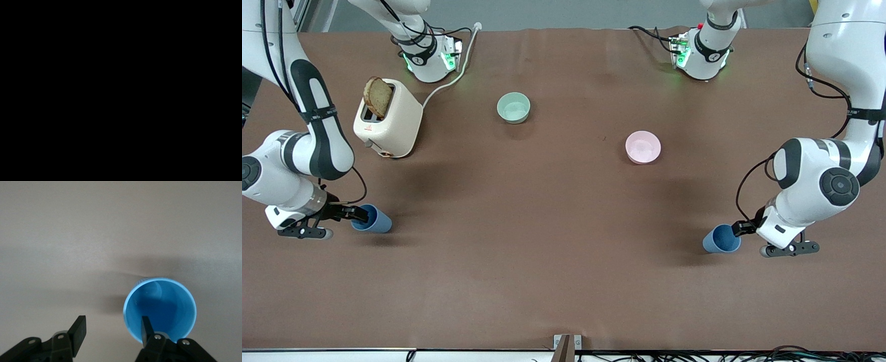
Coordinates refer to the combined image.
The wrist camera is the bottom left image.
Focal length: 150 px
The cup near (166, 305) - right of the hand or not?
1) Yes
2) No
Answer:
1
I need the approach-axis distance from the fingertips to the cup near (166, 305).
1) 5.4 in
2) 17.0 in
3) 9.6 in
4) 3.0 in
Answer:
4
